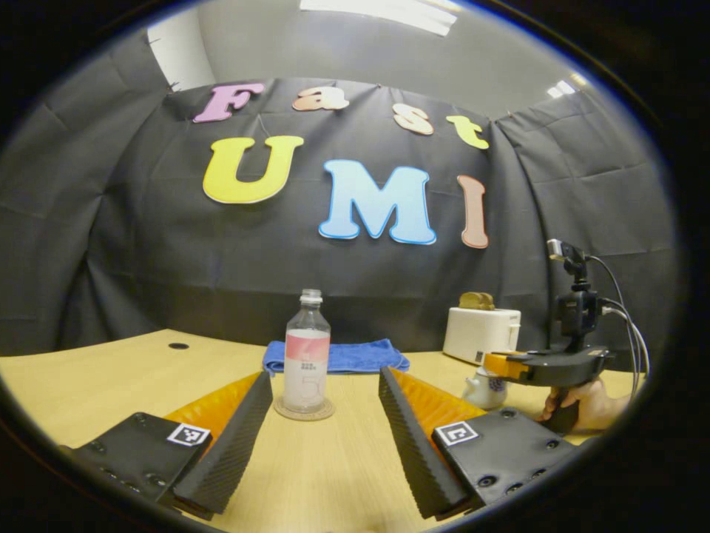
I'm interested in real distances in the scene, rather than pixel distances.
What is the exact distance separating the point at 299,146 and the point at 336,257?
0.452 metres

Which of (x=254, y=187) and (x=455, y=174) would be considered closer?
(x=254, y=187)

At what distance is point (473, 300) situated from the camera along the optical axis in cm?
61.5

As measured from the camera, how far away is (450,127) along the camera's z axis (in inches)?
34.58

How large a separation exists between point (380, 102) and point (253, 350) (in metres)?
1.195

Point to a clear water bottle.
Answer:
[306, 355]

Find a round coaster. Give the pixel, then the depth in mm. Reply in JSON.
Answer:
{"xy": [305, 411], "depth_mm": 281}

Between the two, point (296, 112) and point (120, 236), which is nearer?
point (120, 236)

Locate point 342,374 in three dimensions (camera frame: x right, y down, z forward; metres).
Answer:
(-0.020, 0.271, 0.472)

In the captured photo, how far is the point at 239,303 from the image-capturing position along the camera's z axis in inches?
23.50

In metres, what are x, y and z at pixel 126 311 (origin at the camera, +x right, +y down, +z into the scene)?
(-0.740, 0.169, 0.490)

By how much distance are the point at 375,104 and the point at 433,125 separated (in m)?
0.276

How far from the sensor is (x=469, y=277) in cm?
76.2

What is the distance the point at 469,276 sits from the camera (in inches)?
30.04

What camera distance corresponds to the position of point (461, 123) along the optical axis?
2.978 feet

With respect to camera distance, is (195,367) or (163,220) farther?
(163,220)

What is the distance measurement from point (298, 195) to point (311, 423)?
65.3 cm

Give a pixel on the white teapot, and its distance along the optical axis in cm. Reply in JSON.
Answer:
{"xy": [481, 389], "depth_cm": 28.3}

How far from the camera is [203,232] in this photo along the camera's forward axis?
59.0cm

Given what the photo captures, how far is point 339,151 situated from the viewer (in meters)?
0.725
